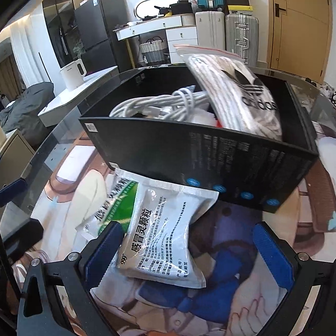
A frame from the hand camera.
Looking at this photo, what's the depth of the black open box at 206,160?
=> About 94 millimeters.
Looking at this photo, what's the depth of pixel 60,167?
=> About 204 millimeters.
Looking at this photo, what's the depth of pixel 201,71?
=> About 110 millimeters.
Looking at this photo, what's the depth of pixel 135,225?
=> About 111 millimeters.
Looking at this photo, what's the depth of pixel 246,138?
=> About 69 millimeters.
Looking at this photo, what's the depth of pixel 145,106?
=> About 123 millimeters.
